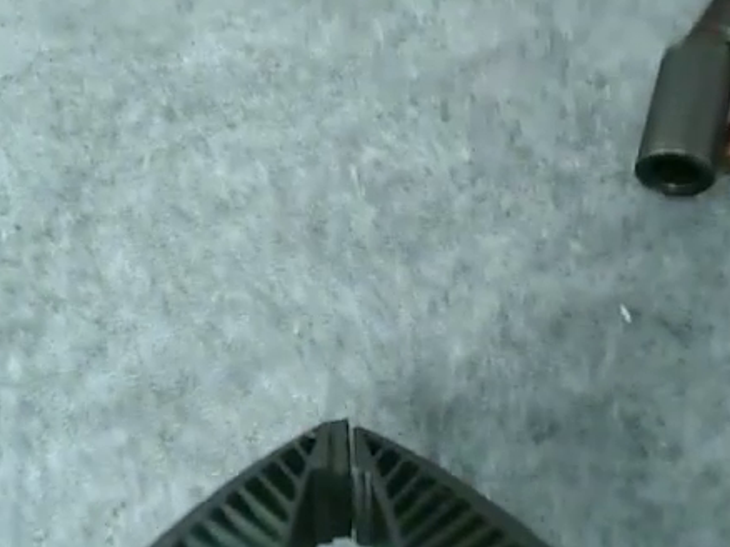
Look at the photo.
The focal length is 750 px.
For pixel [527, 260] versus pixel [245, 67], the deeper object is pixel [245, 67].
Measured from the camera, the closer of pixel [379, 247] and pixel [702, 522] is pixel [702, 522].
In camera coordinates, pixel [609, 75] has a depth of 19.8cm.
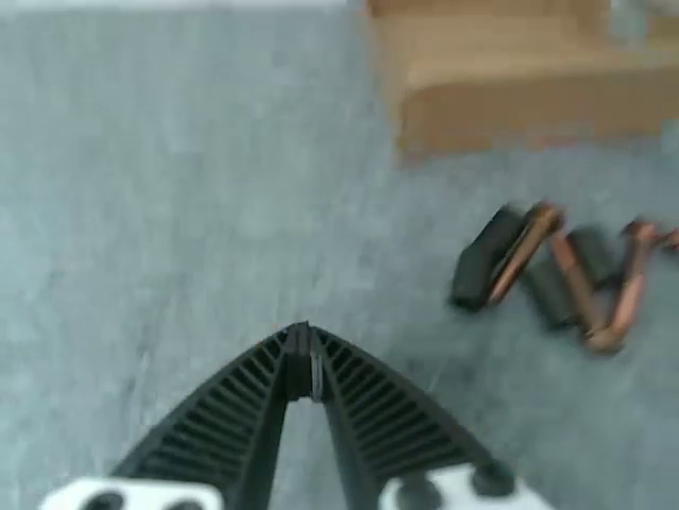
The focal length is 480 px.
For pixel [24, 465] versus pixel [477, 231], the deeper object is pixel [477, 231].
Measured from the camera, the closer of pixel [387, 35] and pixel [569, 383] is pixel [569, 383].
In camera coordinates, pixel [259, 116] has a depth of 34.2cm.
